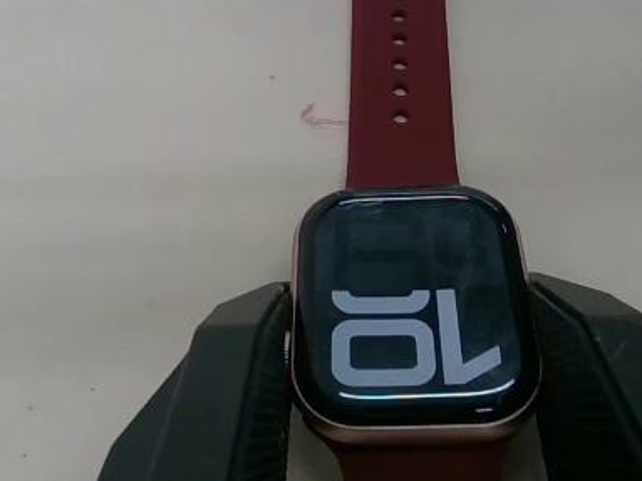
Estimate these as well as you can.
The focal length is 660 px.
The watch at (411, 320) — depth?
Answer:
9.0 centimetres
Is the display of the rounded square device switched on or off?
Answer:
Switched on
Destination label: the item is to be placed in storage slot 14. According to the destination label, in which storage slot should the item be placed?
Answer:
Slot 14
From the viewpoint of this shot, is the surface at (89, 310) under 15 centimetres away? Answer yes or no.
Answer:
yes
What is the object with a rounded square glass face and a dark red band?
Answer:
A smartwatch
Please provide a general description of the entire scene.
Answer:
A smartwatch with a dark red strap lies on a pale, plain surface, and its dark screen shows large light-coloured digits. Two dark gripper fingers are positioned on either side of the watch. A small pinkish thread lies on the surface near the strap.
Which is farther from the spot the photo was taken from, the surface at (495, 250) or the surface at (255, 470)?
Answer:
the surface at (495, 250)
